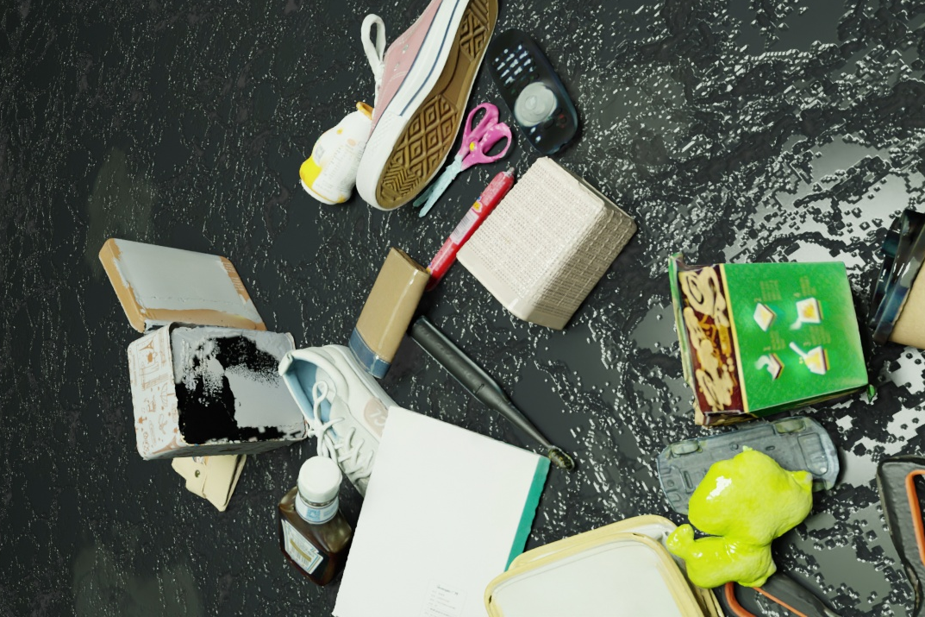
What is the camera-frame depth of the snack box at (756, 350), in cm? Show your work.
Edges: (678, 339), (861, 341)
True span across the view ≈ 12.5 cm
Span in pixels = sqrt((861 - 678)^2 + (341 - 339)^2) = 183 px
Focal length ≈ 790 px
Distance = focal length * true span / span in pixels = 790 * 12.5 / 183 = 54.0 cm
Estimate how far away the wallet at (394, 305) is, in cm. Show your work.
Edges: (412, 258), (363, 365)
True span across the view ≈ 11.7 cm
Span in pixels = sqrt((412 - 363)^2 + (365 - 258)^2) = 118 px
Distance = focal length * true span / span in pixels = 790 * 11.7 / 118 = 78.3 cm
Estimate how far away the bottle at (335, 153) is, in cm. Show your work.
Edges: (360, 101), (330, 205)
True span across the view ≈ 11.5 cm
Span in pixels = sqrt((360 - 330)^2 + (205 - 101)^2) = 108 px
Distance = focal length * true span / span in pixels = 790 * 11.5 / 108 = 84.1 cm
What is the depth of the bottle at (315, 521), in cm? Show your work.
Edges: (304, 462), (326, 584)
True span across the view ≈ 11.9 cm
Span in pixels = sqrt((326 - 304)^2 + (584 - 462)^2) = 124 px
Distance = focal length * true span / span in pixels = 790 * 11.9 / 124 = 75.8 cm
